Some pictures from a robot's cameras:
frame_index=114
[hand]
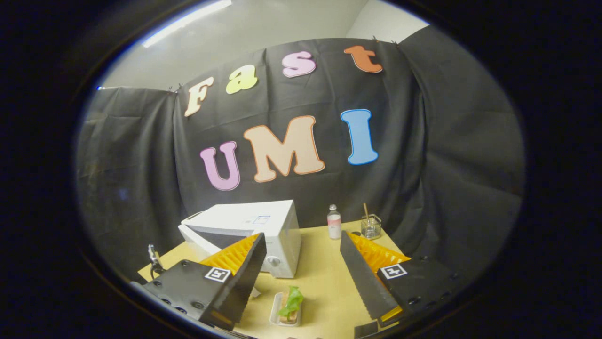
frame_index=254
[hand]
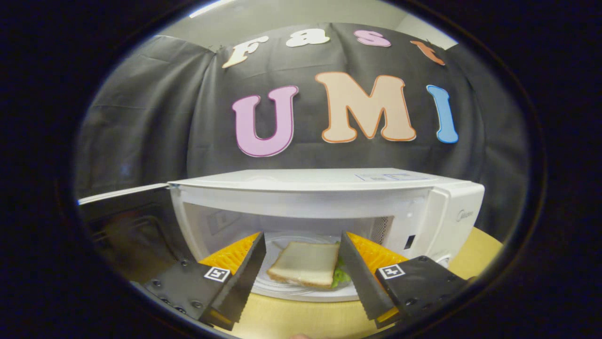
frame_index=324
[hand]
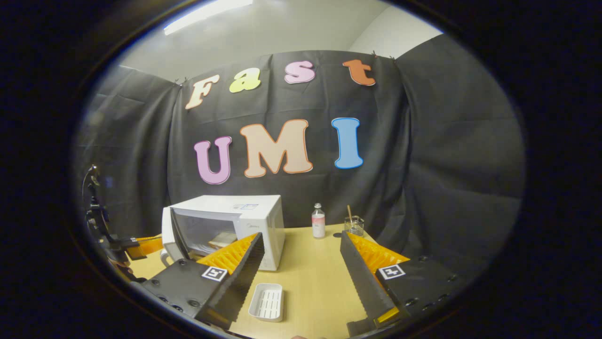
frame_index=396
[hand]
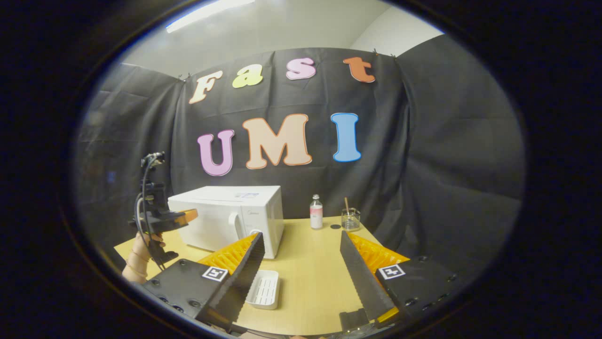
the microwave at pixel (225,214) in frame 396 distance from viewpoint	41.4 cm
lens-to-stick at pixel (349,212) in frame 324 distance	68.6 cm
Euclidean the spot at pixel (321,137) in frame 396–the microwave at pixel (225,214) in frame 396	61.0 cm
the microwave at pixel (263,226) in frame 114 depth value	40.6 cm
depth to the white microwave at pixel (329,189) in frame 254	12.4 cm
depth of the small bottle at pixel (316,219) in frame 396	68.7 cm
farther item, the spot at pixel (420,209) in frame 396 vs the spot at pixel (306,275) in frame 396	the spot at pixel (420,209) in frame 396
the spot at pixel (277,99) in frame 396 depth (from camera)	76.0 cm
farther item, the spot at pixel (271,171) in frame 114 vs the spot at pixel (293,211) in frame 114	the spot at pixel (271,171) in frame 114
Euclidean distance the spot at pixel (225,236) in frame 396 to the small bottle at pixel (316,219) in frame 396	42.4 cm
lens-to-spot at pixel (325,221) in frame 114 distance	76.7 cm
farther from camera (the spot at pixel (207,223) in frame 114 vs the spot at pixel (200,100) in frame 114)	the spot at pixel (200,100) in frame 114
